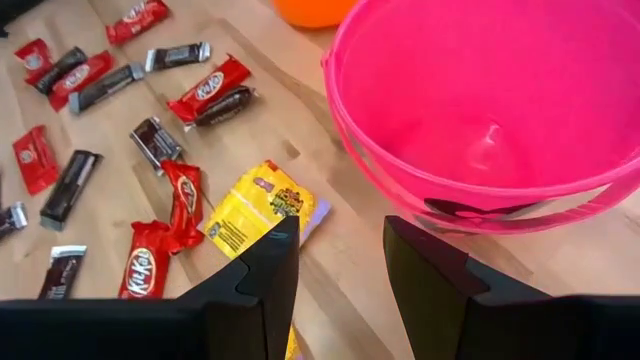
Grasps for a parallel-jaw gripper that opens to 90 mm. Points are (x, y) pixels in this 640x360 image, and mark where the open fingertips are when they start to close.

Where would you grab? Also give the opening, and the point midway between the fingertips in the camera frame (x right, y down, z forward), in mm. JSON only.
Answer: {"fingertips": [[196, 77], [228, 132]], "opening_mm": 89, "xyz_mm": [-107, -74, 322]}

